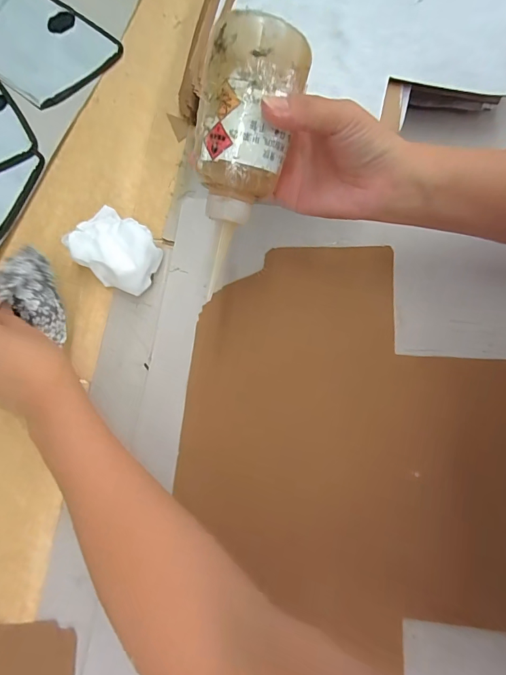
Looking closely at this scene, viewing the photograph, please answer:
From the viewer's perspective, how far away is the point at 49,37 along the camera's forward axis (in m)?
0.507

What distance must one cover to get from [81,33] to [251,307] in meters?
0.447

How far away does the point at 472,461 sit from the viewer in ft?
1.165

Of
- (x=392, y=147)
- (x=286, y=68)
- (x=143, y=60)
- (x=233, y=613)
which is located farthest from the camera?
(x=143, y=60)

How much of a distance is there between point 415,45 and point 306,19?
0.373ft

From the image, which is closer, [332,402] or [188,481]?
[188,481]

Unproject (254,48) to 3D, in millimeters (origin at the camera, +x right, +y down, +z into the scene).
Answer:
(0, -165, 221)

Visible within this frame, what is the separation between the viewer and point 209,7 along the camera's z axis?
436 mm

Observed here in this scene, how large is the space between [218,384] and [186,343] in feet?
0.167

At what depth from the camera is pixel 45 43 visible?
20.01 inches

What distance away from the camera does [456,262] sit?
0.381m

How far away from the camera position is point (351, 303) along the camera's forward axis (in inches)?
15.32

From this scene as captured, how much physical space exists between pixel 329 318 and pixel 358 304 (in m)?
0.031

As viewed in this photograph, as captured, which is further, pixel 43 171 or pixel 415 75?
pixel 43 171

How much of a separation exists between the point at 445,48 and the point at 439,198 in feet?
0.708

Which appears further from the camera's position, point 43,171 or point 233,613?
point 43,171

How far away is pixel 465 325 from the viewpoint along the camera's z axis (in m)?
0.366

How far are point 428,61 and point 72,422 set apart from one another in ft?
1.501

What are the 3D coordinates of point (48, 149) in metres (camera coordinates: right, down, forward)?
(-0.237, -0.218, 0.442)

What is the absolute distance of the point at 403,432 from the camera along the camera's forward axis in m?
0.373

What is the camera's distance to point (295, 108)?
0.738ft

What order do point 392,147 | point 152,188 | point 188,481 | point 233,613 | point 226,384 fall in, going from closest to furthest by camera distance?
point 233,613 → point 392,147 → point 188,481 → point 226,384 → point 152,188

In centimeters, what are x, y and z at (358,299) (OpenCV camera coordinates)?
(10.4, -3.8, 38.8)
